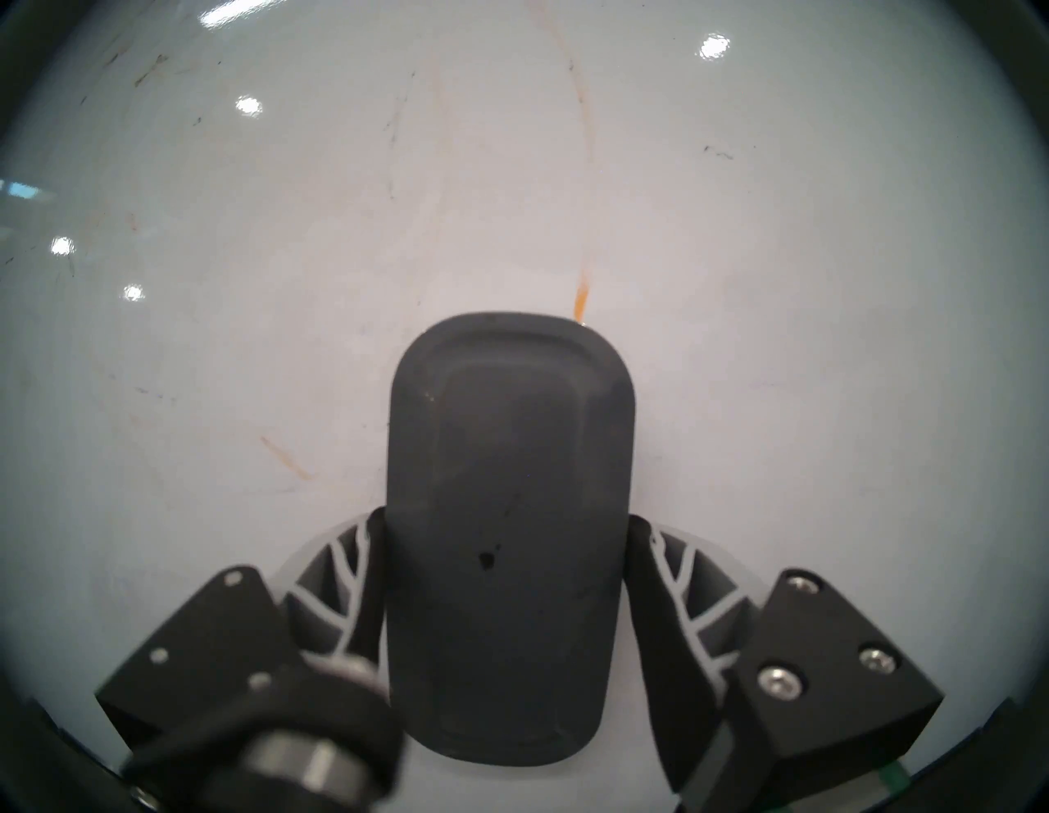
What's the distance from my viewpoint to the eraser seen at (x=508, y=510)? Approx. 0.092 meters
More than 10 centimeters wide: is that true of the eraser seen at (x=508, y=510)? No
